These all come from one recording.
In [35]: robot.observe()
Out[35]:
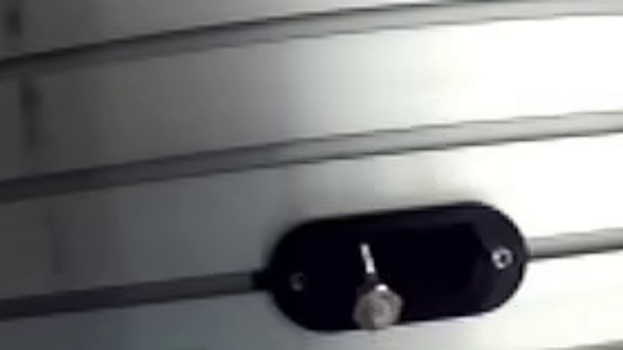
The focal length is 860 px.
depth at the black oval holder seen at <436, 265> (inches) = 13.1
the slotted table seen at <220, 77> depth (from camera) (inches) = 13.4
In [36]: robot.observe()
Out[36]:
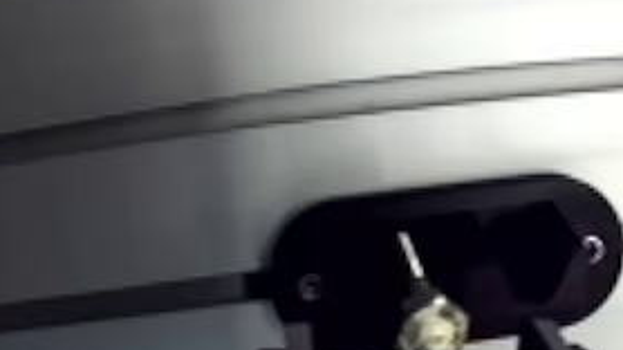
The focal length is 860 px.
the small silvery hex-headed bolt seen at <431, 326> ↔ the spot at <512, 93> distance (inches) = 3.4
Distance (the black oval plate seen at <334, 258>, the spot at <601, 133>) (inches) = 3.5
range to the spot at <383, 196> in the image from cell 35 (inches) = 13.7
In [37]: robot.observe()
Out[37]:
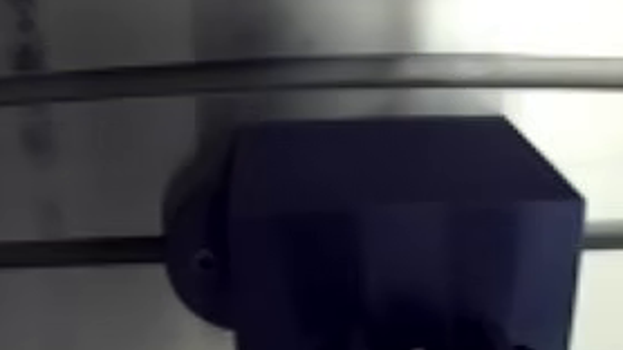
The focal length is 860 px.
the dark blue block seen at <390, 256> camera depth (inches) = 6.9
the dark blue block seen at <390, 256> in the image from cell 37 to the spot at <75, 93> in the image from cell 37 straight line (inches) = 4.4
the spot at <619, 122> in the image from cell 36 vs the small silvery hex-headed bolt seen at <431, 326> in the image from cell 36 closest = small silvery hex-headed bolt seen at <431, 326> in the image from cell 36
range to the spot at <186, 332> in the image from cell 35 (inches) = 13.8
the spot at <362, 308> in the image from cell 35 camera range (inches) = 11.7
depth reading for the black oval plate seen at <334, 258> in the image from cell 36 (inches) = 9.3
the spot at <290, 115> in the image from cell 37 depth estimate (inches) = 9.4
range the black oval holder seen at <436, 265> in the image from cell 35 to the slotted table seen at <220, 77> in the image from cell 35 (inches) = 4.4
